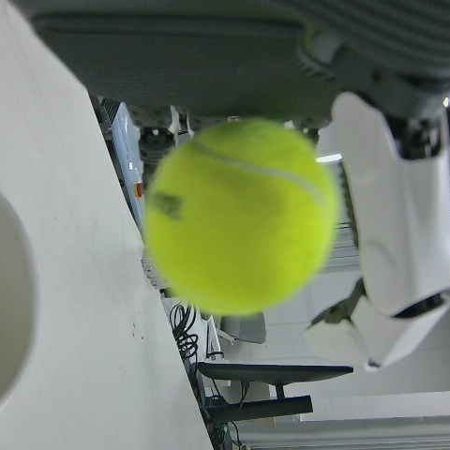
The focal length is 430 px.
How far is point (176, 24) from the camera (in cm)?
7.5
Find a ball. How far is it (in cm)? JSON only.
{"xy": [241, 210], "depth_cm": 9.2}
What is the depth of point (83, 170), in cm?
50.8
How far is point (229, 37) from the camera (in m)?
0.077
